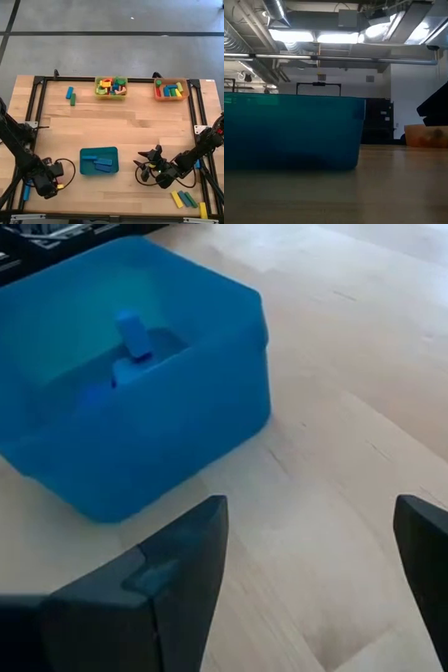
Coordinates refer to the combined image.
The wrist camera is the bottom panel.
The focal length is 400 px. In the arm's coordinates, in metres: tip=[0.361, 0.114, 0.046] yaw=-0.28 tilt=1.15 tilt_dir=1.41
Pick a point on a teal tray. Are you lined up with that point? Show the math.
Teal tray: at (117, 372)
Where the gripper would land if it went straight down: (348, 601)
Error right in the image ≈ -0.131 m
Error up in the image ≈ 0.158 m
Image right, in the arm's axes = (cos(yaw), sin(yaw)) = (cos(-0.28), sin(-0.28)) = (0.961, -0.276)
Image up, in the arm's axes = (-sin(yaw), cos(yaw)) = (0.276, 0.961)
Move = error right · image right + error up · image up = -0.131 · (0.961, -0.276) + 0.158 · (0.276, 0.961) = (-0.082, 0.188) m
Target = tip + move = (0.361, 0.114) + (-0.082, 0.188) = (0.279, 0.302) m
Distance to move = √((-0.082)² + 0.188²) = 0.205 m
Lined up (within 0.02 m)? 0.205 ≥ 0.02, so no
